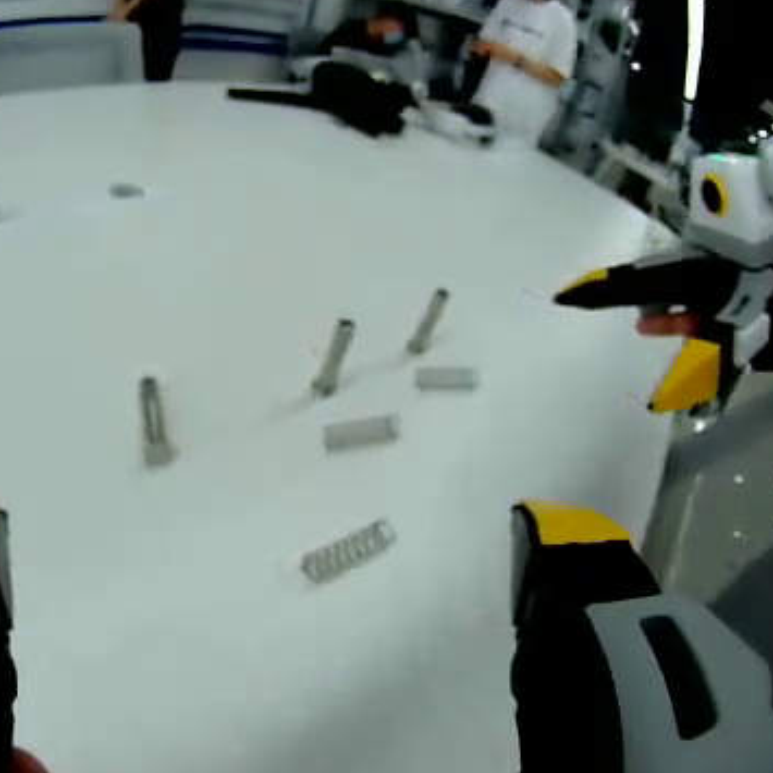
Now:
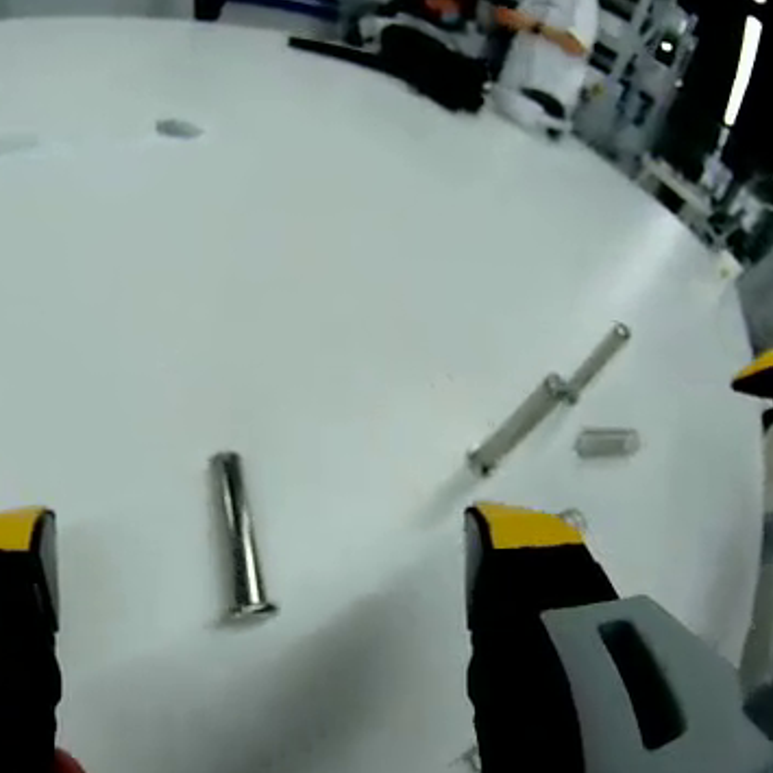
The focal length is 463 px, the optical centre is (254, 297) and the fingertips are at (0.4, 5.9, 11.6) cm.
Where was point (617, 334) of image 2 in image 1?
[440, 294]
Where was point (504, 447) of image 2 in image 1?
[337, 376]
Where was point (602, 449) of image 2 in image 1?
[440, 383]
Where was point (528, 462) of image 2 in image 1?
[367, 391]
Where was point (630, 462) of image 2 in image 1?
[473, 395]
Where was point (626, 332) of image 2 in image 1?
[445, 293]
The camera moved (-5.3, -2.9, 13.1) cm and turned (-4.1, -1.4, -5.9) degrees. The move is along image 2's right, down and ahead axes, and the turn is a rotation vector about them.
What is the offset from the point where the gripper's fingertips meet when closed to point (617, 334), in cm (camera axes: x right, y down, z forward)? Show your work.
Same point in image 1: (440, 294)
Lens distortion: too large to triangulate
Depth ≈ 20.0 cm
Right of the camera ≈ 20.3 cm
Down from the camera ≈ 2.0 cm
From the fingertips = (right, down, depth) − fingertips = (20.3, 2.0, 20.0) − (0.4, 5.9, 11.6) = (19.9, -3.9, 8.4) cm
Between the fingers? no
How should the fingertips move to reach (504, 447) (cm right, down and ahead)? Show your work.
Same point in image 1: (337, 376)
Lens distortion: too large to triangulate
Depth ≈ 17.0 cm
Right of the camera ≈ 10.7 cm
Down from the camera ≈ 6.4 cm
From the fingertips = (right, down, depth) − fingertips = (10.7, 6.4, 17.0) − (0.4, 5.9, 11.6) = (10.3, 0.5, 5.4) cm
Between the fingers? no
